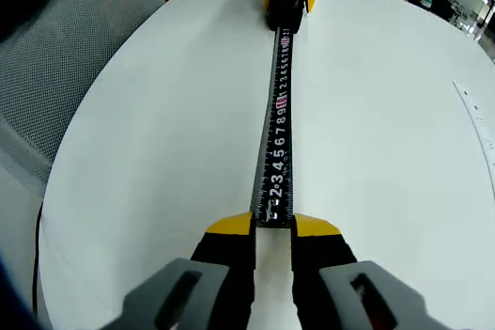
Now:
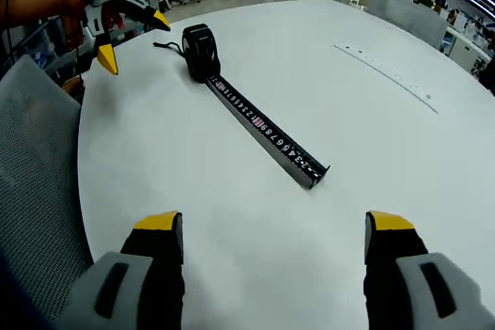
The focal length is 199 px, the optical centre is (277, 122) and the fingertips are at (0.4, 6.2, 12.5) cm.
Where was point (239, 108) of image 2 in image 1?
[280, 75]
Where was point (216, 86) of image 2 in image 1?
[281, 39]
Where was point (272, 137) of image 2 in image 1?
[278, 130]
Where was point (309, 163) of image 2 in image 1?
[282, 195]
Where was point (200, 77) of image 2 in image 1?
[272, 23]
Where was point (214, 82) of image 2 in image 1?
[283, 35]
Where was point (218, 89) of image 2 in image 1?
[279, 44]
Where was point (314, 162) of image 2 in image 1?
[287, 198]
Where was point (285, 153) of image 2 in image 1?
[270, 159]
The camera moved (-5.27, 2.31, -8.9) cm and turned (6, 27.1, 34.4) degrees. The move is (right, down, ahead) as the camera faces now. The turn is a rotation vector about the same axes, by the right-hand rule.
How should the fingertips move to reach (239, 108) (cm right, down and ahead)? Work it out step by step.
Same point in image 1: (280, 75)
Lens distortion: small
With the camera's turn undone = (280, 75) rotated by (-6, -27.1, -34.4) degrees = (160, 128)
Shift in x = 160 - 239 = -79 px
Pixels from centre = 160 - 277 = -117 px
Depth = (focal length * move right - pixels from centre * move ahead) / shift = (199 * (-5.27) - (-117) * (-8.9)) / (-79) = (-1048.73 - 1041.3) / (-79) = -2090.03 / (-79) = 26.5 cm
Right of the camera = (x - centre x) * depth / focal length = (239 - 277) * 26.5 / 199 = -5.1 cm
Down from the camera = (y - centre y) * depth / focal length = (108 - 122) * 26.5 / 199 = -1.9 cm
From the fingertips = (right, down, depth) - fingertips = (-5.1, -1.9, 26.5) - (0.4, 6.2, 12.5) = (-5.5, -8.1, 14.0) cm
Between the fingers? no
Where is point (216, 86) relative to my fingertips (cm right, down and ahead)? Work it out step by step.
Same point in image 1: (281, 39)
Lens distortion: small
With the camera's turn undone = (281, 39) rotated by (-6, -27.1, -34.4) degrees = (137, 94)
Shift in x = 137 - 216 = -79 px
Pixels from centre = 137 - 277 = -140 px
Depth = (focal length * move right - pixels from centre * move ahead) / shift = (199 * (-5.27) - (-140) * (-8.9)) / (-79) = (-1048.73 - 1246) / (-79) = -2294.73 / (-79) = 29.0 cm
Right of the camera ~ -9.4 cm
Down from the camera ~ -5.6 cm
From the fingertips = (right, down, depth) - fingertips = (-9.4, -5.6, 29.0) - (0.4, 6.2, 12.5) = (-9.8, -11.8, 16.5) cm
Between the fingers? no
